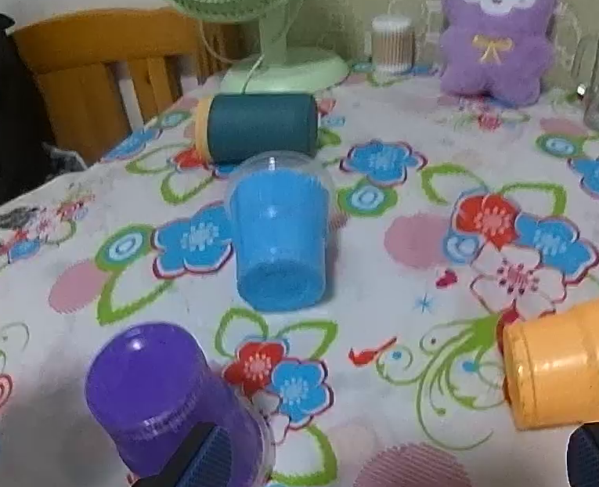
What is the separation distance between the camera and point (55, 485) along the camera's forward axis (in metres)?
0.225

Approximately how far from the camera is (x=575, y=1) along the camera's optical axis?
0.489 metres

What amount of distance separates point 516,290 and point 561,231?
0.271ft

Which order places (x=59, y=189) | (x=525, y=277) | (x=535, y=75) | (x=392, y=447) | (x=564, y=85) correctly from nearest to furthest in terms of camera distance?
(x=392, y=447) → (x=525, y=277) → (x=535, y=75) → (x=564, y=85) → (x=59, y=189)

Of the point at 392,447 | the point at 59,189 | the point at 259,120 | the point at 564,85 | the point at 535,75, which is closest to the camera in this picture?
the point at 392,447

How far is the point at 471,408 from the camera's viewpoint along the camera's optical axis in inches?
9.04

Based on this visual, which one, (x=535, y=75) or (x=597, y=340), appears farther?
(x=535, y=75)

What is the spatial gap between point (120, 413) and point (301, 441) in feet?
0.333

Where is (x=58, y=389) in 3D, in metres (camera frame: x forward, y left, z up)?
(0.279, 0.163, -0.088)

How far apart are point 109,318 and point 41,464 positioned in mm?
116

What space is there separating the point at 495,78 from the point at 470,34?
60 millimetres

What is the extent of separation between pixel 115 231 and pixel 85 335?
119 millimetres

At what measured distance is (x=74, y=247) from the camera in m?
0.400

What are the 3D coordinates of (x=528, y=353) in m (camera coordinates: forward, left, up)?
(0.192, -0.101, -0.048)

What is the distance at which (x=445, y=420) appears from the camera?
226 mm

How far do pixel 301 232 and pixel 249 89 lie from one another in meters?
0.374

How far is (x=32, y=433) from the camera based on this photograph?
0.254 meters

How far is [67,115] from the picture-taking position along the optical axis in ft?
3.198

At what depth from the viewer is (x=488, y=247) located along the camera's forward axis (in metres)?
0.321

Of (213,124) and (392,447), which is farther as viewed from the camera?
(213,124)

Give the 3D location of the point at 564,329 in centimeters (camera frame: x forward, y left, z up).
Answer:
(19.2, -11.9, -3.8)

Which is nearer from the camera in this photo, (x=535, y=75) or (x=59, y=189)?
(x=535, y=75)

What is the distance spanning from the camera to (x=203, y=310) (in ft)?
1.034
